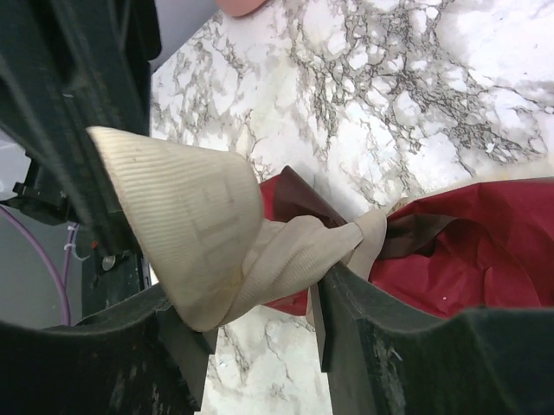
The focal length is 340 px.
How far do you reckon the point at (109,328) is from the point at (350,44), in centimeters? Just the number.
39.9
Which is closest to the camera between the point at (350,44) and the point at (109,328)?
point at (109,328)
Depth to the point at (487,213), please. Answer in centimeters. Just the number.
21.3
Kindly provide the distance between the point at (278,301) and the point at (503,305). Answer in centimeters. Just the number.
15.8
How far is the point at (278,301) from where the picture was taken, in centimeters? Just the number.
27.9
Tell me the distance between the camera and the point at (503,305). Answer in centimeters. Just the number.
18.6
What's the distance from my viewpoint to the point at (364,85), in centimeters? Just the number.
35.6
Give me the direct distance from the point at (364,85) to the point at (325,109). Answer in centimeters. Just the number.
4.8
